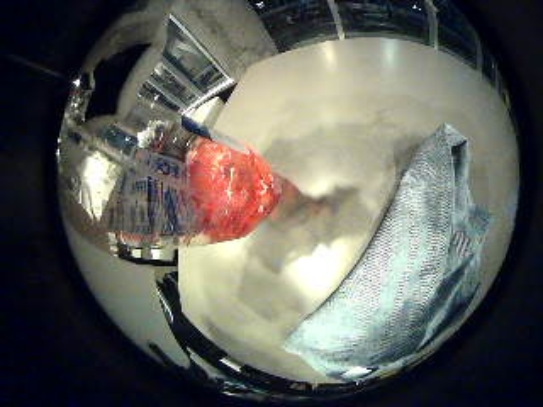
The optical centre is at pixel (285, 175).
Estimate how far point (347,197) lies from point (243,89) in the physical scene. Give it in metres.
0.420 m
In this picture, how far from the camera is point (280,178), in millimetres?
Close to 184 mm.
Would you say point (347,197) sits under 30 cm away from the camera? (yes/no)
Yes
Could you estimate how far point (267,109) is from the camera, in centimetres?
About 25.8 cm.
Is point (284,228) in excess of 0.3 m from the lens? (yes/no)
No
